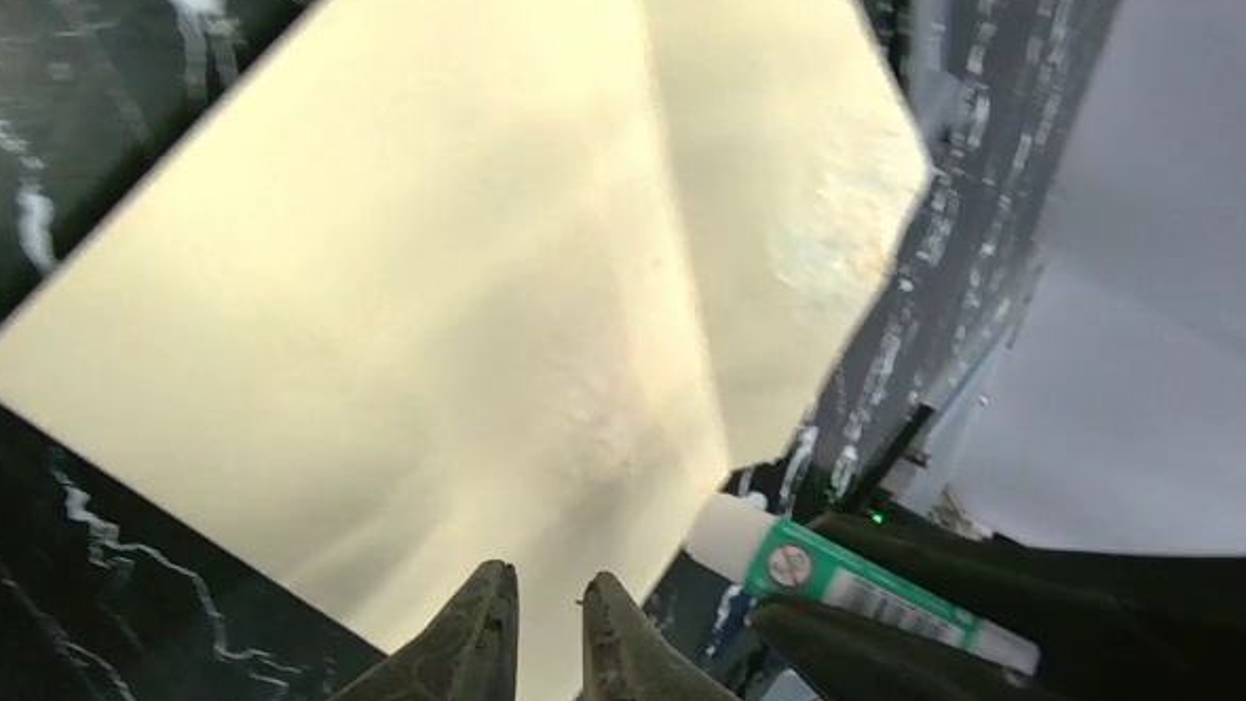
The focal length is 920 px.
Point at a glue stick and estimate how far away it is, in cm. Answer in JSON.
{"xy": [752, 545], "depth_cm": 20.4}
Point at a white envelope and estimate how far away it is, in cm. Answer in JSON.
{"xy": [474, 290], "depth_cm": 15.7}
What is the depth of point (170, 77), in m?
0.10
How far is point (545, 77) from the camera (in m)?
0.15
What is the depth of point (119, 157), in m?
0.10
